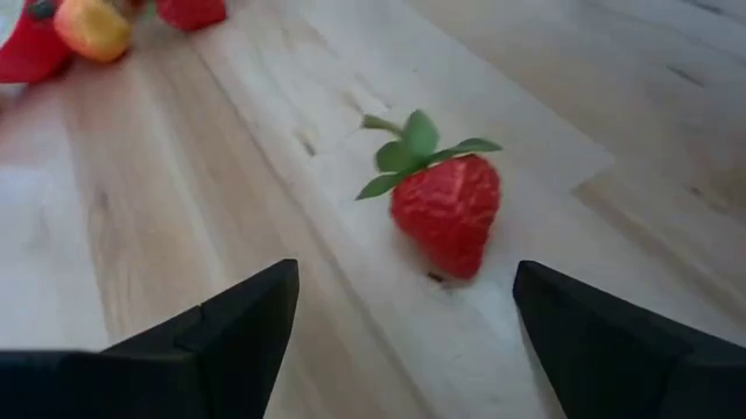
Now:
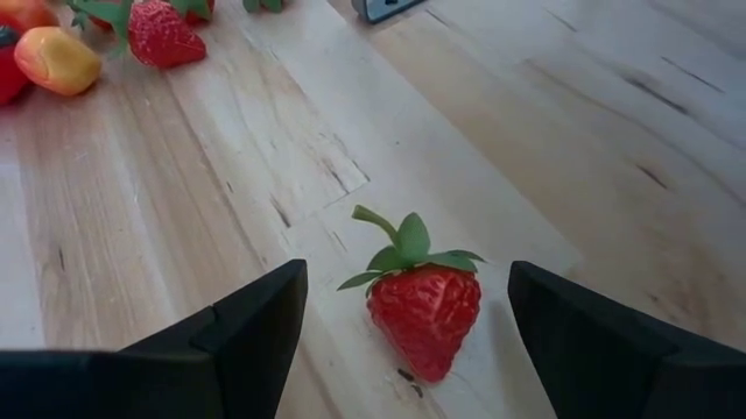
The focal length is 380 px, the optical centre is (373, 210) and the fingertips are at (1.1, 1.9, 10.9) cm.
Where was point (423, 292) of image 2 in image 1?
[440, 185]
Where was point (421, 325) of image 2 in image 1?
[443, 220]
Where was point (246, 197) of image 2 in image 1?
[271, 132]
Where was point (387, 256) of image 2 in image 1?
[395, 153]
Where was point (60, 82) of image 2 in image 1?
[95, 47]
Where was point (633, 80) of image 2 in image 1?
out of view
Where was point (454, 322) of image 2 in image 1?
[476, 207]
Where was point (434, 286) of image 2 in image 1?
[450, 176]
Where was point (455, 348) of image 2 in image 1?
[481, 239]
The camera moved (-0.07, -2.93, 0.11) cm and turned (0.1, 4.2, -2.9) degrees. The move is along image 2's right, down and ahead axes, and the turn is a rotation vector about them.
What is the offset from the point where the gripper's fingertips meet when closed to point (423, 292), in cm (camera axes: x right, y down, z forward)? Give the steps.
In image 1: (440, 185)
Lens distortion: small
Corrected for the turn = (440, 185) rotated by (-0.1, -4.2, 2.9) degrees = (413, 189)
Disparity in y = 189 − 292 = -103 px
Pixels from centre = 189 − 210 = -21 px
Depth = (focal length × move down − pixels from centre × move ahead) ÷ disparity = (380 × (-2.93) − (-21) × 0.11) ÷ (-103) = (-1113.4 − (-2.31)) ÷ (-103) = -1111.09 ÷ (-103) = 10.8 cm
Right of the camera = (x − centre x) × depth ÷ focal length = (423 − 373) × 10.8 ÷ 380 = 1.4 cm
Down from the camera = (y − centre y) × depth ÷ focal length = (292 − 210) × 10.8 ÷ 380 = 2.3 cm
From the fingertips = (right, down, depth) − fingertips = (1.4, 2.3, 10.8) − (1.1, 1.9, 10.9) = (0.3, 0.4, -0.1) cm
Between the fingers? yes
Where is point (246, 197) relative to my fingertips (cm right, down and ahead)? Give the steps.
In image 1: (271, 132)
Lens distortion: small
Corrected for the turn = (271, 132) rotated by (-0.1, -4.2, 2.9) degrees = (245, 125)
Disparity in y = 125 − 197 = -72 px
Pixels from centre = 125 − 210 = -85 px
Depth = (focal length × move down − pixels from centre × move ahead) ÷ disparity = (380 × (-2.93) − (-85) × 0.11) ÷ (-72) = (-1113.4 − (-9.35)) ÷ (-72) = -1104.05 ÷ (-72) = 15.3 cm
Right of the camera = (x − centre x) × depth ÷ focal length = (246 − 373) × 15.3 ÷ 380 = -5.1 cm
Down from the camera = (y − centre y) × depth ÷ focal length = (197 − 210) × 15.3 ÷ 380 = -0.5 cm
From the fingertips = (right, down, depth) − fingertips = (-5.1, -0.5, 15.3) − (1.1, 1.9, 10.9) = (-6.2, -2.4, 4.4) cm
Between the fingers? no
